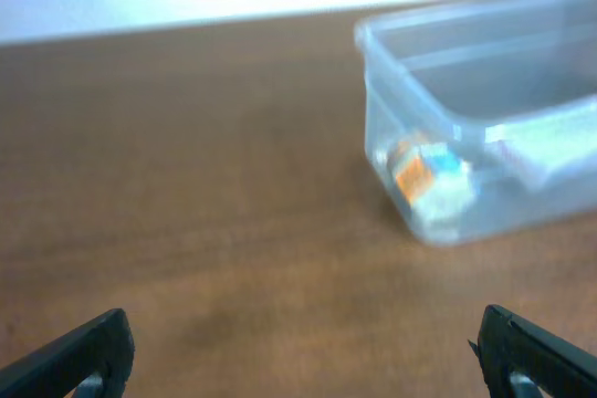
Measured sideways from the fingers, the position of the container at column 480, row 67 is one hundred thirty-six millimetres to the right.
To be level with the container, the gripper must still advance two hundred twenty-eight millimetres.
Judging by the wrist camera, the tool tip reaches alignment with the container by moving up.
